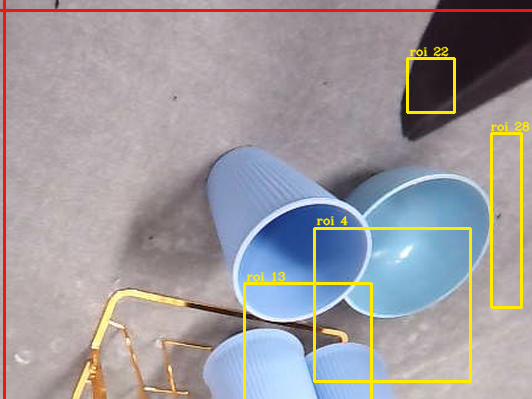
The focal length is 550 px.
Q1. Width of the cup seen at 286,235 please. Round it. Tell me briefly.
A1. Edge to edge, the cup seen at 286,235 spans 11 centimetres.

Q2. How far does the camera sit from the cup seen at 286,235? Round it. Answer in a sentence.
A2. The distance from the camera to the cup seen at 286,235 comes out to 37 centimetres.

